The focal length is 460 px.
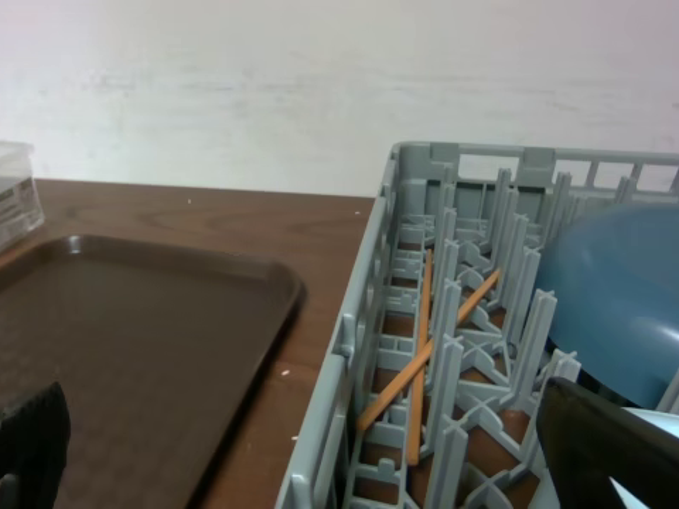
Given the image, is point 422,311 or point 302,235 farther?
point 302,235

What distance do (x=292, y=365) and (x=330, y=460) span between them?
6.41 inches

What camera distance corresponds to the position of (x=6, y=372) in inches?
12.92

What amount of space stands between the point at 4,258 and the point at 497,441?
0.511 metres

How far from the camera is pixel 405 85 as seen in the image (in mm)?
555

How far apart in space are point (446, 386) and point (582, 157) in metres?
0.346

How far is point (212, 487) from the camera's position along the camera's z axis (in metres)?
0.261

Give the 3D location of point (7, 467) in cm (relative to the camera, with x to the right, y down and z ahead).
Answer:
(-5.5, 3.5, 7.1)

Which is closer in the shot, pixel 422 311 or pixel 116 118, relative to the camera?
pixel 422 311

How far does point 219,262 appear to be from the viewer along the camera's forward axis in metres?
0.462

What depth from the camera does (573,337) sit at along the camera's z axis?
289 mm

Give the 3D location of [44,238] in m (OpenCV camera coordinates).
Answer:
(-0.348, -0.019, 0.513)

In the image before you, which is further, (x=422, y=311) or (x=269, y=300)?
(x=269, y=300)

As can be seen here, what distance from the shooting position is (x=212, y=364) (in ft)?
1.125

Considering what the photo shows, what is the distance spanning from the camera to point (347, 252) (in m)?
0.499

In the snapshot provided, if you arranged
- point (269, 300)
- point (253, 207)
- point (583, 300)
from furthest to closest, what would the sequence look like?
point (253, 207) → point (269, 300) → point (583, 300)

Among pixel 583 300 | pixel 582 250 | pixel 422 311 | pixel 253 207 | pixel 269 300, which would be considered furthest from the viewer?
pixel 253 207

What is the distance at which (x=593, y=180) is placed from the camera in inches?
19.35

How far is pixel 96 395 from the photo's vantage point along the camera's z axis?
31.3 cm

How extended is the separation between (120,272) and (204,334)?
143 mm

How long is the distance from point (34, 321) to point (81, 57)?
1.289 feet

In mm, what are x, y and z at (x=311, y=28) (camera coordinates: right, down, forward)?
(-33, -266, 537)

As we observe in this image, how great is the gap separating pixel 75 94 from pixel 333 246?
433 millimetres
